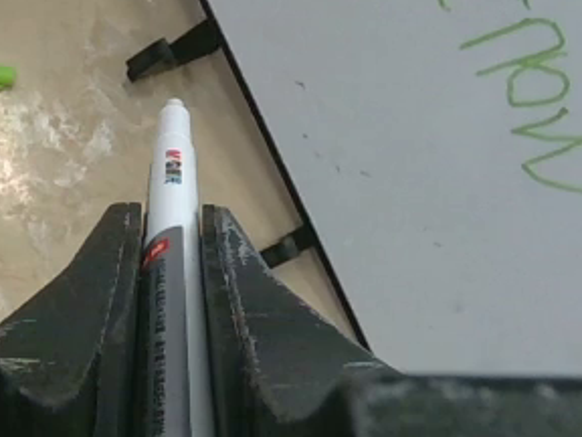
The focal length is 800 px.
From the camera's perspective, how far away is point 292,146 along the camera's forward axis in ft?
1.625

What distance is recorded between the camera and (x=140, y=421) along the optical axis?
93 mm

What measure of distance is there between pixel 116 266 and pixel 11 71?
1.371 ft

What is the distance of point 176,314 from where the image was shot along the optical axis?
0.109m

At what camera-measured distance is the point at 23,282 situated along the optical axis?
45.7 centimetres

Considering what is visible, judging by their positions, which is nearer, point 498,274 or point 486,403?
point 486,403

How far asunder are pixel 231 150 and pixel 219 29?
0.282 feet

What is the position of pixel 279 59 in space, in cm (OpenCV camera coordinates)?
(-0.7, -9.6, 47.7)

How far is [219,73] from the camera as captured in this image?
0.551 m

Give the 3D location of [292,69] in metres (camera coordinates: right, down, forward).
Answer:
(0.000, -0.089, 0.476)

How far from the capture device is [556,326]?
1.528ft

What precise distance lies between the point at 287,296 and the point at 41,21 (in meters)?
0.464

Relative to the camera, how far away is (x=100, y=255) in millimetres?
112

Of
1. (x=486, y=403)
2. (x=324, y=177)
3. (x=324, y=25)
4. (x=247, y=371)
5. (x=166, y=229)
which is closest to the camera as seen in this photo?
(x=486, y=403)

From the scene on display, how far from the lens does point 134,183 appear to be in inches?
19.79

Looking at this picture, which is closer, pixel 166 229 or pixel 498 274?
pixel 166 229

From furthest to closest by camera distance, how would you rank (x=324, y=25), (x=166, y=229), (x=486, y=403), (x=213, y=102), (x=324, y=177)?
(x=213, y=102), (x=324, y=177), (x=324, y=25), (x=166, y=229), (x=486, y=403)

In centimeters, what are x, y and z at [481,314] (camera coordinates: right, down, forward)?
(10.7, 5.4, 48.3)

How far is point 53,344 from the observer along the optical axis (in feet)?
0.272

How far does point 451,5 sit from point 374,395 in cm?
40.5

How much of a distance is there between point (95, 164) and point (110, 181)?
1.4 centimetres

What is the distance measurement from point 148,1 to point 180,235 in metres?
0.455
